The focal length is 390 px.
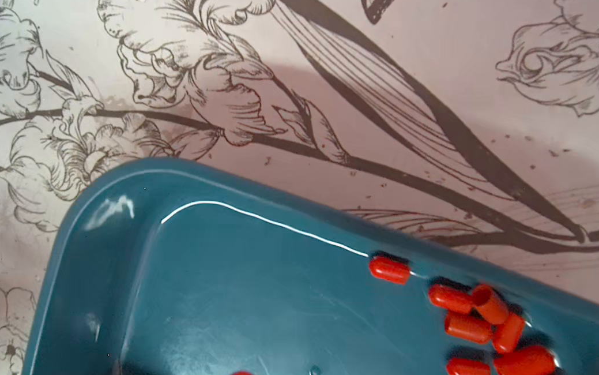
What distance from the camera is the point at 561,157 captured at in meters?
0.200

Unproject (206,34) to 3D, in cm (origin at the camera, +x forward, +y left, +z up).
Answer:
(20.9, 5.2, 7.6)

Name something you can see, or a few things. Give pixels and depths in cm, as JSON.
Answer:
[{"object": "box", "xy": [85, 293], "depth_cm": 17.1}]

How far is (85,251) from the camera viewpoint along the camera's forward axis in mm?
160

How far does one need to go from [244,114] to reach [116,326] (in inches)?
5.16

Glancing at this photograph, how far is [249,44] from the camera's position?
20.8 centimetres

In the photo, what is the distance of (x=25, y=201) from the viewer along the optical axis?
21.5 cm

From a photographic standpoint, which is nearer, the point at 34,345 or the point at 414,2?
the point at 34,345

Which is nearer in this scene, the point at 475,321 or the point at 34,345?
the point at 34,345

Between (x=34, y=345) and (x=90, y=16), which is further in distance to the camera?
(x=90, y=16)

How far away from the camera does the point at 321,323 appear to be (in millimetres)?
203

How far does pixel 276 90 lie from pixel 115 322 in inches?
5.81

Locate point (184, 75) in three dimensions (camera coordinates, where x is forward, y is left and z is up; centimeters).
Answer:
(21.0, 6.4, 5.7)

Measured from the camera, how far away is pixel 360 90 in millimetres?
205

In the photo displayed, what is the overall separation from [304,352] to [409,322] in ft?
0.182

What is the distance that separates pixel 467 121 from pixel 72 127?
0.697ft

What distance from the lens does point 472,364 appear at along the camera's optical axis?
0.195 meters

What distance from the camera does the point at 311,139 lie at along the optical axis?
0.206 metres
